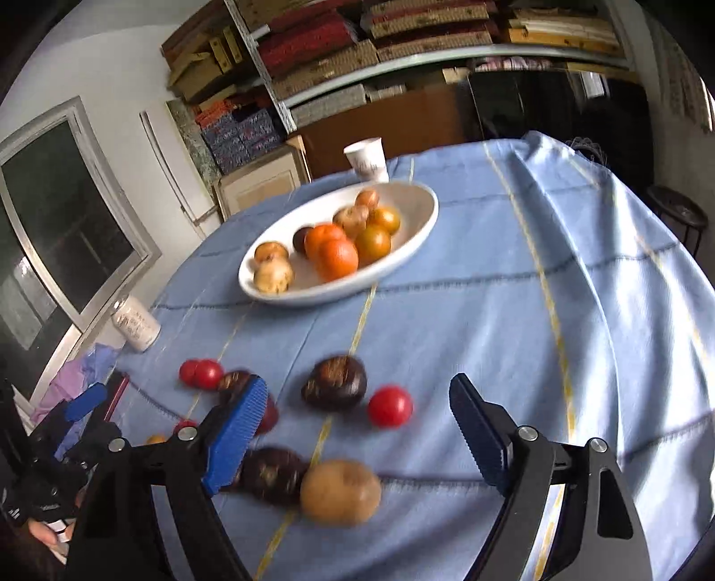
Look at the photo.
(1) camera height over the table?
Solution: 162 mm
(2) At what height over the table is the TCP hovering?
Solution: 53 mm
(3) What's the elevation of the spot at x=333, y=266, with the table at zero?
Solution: 36 mm
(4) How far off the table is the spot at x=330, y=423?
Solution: 0 mm
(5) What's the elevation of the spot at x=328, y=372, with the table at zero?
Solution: 21 mm
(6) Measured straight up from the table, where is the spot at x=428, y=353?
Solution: 0 mm
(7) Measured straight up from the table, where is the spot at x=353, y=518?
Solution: 20 mm
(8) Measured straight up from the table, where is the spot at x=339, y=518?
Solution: 23 mm
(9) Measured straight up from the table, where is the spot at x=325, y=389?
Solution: 20 mm
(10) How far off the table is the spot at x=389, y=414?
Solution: 17 mm
